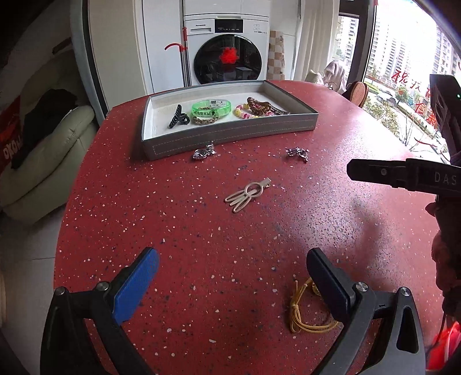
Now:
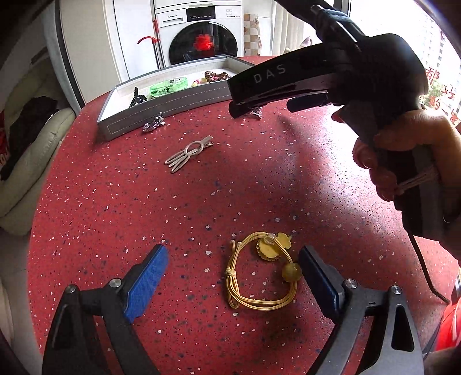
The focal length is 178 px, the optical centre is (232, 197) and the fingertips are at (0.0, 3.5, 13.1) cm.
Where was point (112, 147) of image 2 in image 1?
[157, 169]
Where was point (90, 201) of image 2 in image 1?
[140, 229]
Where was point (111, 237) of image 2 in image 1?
[173, 272]
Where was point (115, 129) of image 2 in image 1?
[160, 150]
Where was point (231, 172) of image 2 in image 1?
[289, 218]
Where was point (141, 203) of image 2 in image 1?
[205, 241]
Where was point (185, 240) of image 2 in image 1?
[255, 280]
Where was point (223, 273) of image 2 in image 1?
[287, 307]
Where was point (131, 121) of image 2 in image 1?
[179, 144]
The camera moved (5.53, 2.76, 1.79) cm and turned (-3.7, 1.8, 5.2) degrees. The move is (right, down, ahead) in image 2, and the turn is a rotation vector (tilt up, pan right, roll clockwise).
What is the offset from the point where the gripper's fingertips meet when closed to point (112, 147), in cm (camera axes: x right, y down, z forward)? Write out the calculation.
Same point in image 1: (157, 169)
Lens distortion: too large to triangulate
Depth by eye ≈ 20.0 cm
Right of the camera ≈ -16.8 cm
Down from the camera ≈ -7.0 cm
From the fingertips = (right, down, depth) − fingertips = (-16.8, -7.0, 20.0) − (0.0, 3.5, 13.1) = (-16.8, -10.5, 6.9) cm
Is that point where the fingertips would close? no
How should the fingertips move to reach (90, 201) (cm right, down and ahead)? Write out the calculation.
Same point in image 1: (140, 229)
Lens distortion: too large to triangulate
Depth by eye ≈ 15.0 cm
Right of the camera ≈ -15.6 cm
Down from the camera ≈ 0.5 cm
From the fingertips = (right, down, depth) − fingertips = (-15.6, 0.5, 15.0) − (0.0, 3.5, 13.1) = (-15.6, -3.0, 1.9) cm
Is that point where the fingertips would close? no
